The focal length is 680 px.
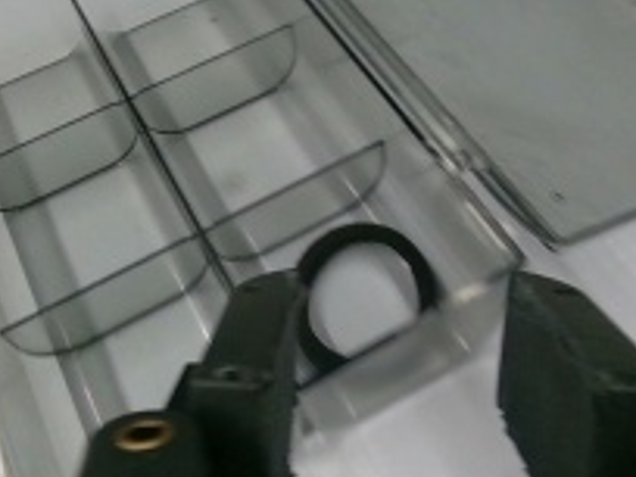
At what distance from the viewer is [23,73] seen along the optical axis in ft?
0.875

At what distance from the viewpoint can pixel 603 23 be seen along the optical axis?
255mm

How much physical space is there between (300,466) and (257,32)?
166 mm

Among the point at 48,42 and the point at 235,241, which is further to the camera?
the point at 48,42

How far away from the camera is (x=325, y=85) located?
0.233 meters

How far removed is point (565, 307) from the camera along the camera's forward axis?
0.282ft

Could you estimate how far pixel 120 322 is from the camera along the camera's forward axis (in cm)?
20.6

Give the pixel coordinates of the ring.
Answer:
(366, 288)

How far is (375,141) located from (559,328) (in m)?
0.131

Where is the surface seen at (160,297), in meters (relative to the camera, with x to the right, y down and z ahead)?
(-0.048, 0.018, 0.208)

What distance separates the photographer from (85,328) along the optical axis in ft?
0.655

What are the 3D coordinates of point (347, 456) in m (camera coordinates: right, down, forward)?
(0.008, 0.060, 0.182)

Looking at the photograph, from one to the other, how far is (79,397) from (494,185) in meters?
0.132

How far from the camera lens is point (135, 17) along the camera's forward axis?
0.272 m

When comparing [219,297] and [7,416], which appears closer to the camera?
[7,416]

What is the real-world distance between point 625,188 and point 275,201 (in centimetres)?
11.3

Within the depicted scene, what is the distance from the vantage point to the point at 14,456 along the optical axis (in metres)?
0.167

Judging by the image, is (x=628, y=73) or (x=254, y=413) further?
(x=628, y=73)
